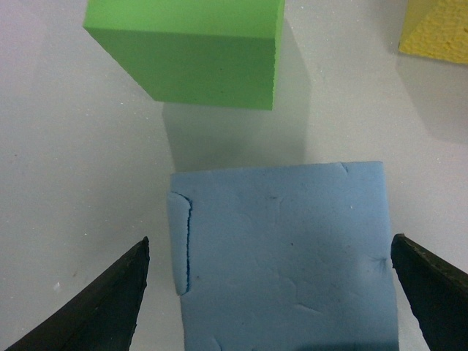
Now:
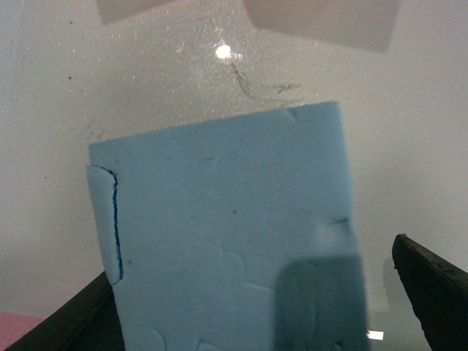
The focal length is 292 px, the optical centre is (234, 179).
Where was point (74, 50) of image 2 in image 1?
out of view
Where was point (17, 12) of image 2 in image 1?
out of view
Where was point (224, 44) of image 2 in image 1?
out of view
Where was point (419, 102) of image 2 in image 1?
out of view
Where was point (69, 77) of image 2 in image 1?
out of view
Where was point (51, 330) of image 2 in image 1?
on the gripper
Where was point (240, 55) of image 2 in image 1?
out of view
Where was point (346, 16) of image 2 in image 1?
out of view
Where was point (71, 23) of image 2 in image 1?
out of view
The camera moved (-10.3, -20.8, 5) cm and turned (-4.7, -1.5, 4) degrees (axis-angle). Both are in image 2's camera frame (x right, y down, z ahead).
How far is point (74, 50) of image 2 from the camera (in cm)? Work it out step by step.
Match in image 1: out of view, so can't triangulate
Depth: about 14.0 cm
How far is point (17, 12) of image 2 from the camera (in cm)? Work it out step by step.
Match in image 1: out of view, so can't triangulate
Depth: about 14.4 cm
